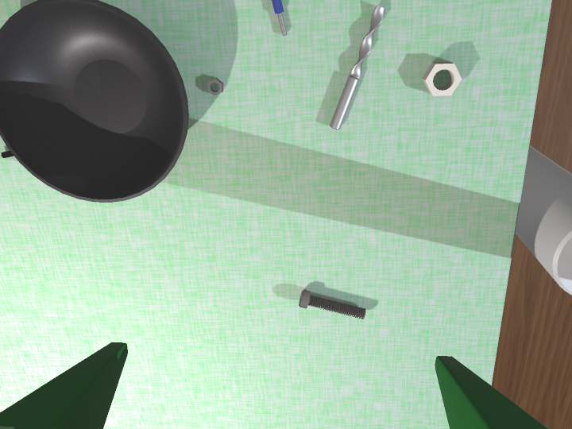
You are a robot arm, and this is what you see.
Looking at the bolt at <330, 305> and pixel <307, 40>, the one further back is the bolt at <330, 305>.
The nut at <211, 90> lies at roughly 412 millimetres from the camera.
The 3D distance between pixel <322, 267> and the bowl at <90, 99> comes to 273 millimetres.
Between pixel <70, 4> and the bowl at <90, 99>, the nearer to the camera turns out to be pixel <70, 4>.
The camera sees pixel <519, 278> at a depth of 1197 millimetres.
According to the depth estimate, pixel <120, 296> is 516 millimetres from the camera.
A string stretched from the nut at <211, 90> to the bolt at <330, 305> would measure 243 millimetres.
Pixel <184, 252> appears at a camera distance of 487 millimetres.
